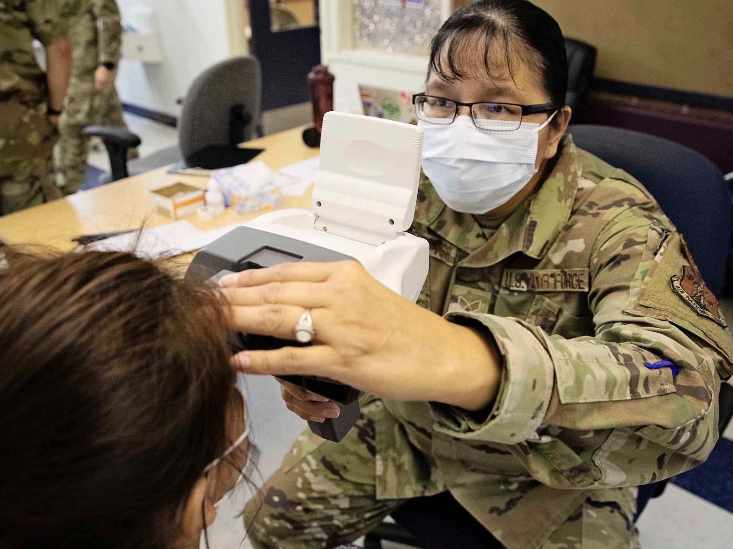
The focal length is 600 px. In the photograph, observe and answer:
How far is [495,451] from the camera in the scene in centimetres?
109

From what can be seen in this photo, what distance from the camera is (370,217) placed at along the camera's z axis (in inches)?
28.3

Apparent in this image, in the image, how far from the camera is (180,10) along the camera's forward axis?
4620 mm

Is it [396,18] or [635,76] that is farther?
[396,18]

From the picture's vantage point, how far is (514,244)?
1.12 metres

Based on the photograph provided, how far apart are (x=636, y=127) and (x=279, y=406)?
6.58 feet

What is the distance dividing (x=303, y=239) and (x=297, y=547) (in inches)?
32.1

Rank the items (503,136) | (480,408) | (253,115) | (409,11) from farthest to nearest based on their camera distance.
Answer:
1. (409,11)
2. (253,115)
3. (503,136)
4. (480,408)

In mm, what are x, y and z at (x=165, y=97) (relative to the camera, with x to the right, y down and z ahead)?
(-1732, -1528, 5105)

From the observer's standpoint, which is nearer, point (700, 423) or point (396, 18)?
point (700, 423)

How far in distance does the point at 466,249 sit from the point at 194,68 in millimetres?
4202

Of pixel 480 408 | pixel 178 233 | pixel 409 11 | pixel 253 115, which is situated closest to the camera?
pixel 480 408

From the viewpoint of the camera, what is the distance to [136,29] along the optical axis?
4885 millimetres

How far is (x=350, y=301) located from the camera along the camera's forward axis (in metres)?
0.57

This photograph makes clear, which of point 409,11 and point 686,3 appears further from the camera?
point 409,11

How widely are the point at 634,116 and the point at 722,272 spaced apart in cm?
183

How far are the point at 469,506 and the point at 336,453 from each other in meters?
0.30

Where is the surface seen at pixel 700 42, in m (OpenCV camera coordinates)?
(1.35, -0.94, 2.49)

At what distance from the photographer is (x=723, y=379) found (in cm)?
88

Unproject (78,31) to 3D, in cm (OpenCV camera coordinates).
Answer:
(-158, -134, 323)

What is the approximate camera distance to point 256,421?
197cm

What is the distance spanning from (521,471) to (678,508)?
35.3 inches

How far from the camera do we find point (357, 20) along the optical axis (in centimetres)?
340
